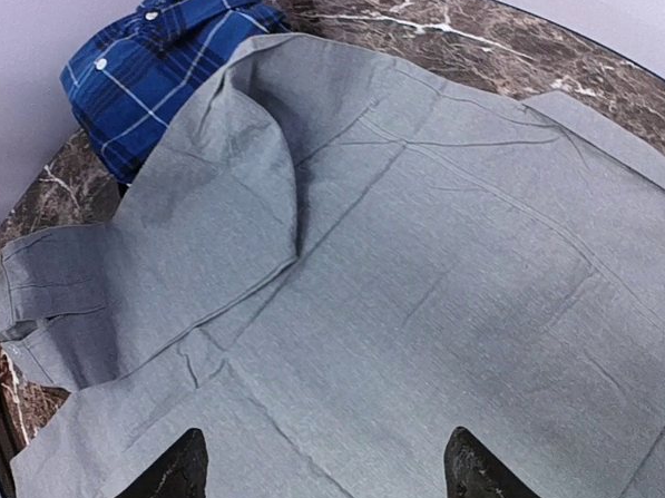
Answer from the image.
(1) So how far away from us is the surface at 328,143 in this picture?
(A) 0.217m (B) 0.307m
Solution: B
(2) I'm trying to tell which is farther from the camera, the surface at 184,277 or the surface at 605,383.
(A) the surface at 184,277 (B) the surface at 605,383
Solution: A
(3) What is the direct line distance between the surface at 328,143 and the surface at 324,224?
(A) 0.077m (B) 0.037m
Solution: A
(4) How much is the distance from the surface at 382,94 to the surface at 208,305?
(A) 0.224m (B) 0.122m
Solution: A
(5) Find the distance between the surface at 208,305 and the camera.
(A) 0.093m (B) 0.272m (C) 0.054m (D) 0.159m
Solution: B
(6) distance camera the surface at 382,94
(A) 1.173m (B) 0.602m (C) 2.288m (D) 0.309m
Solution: D
